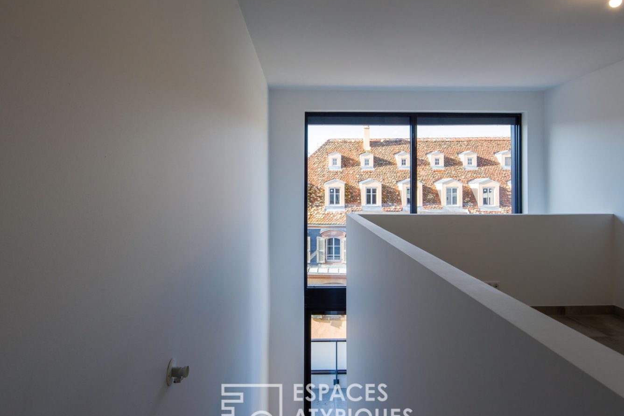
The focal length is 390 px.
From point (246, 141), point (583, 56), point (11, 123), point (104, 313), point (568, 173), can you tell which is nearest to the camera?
point (11, 123)

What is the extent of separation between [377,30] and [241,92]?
124 centimetres

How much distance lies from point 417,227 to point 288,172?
2074 mm

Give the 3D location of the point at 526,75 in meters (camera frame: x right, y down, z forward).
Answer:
(2.51, -1.55, 4.46)

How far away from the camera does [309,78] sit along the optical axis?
4683 millimetres

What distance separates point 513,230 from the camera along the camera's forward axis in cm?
387

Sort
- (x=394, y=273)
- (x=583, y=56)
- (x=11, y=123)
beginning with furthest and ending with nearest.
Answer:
(x=583, y=56) → (x=394, y=273) → (x=11, y=123)

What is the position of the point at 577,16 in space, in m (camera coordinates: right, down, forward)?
(2.03, -1.47, 2.89)

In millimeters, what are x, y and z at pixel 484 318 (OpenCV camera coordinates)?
(415, 265, 950)

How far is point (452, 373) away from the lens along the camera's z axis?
3.77 feet

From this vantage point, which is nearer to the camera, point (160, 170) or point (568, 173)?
point (160, 170)

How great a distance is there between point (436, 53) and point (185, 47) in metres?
2.93

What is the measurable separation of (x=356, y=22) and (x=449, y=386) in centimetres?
267

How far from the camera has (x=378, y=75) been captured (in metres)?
4.49

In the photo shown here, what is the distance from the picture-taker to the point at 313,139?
5436mm

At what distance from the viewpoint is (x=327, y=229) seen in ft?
17.9

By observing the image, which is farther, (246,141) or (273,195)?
(273,195)

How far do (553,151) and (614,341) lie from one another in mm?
2747

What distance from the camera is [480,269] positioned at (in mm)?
3864

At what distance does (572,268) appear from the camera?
390 cm

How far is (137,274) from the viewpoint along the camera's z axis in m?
1.14

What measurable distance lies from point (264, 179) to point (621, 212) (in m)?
3.79

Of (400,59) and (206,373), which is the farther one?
(400,59)
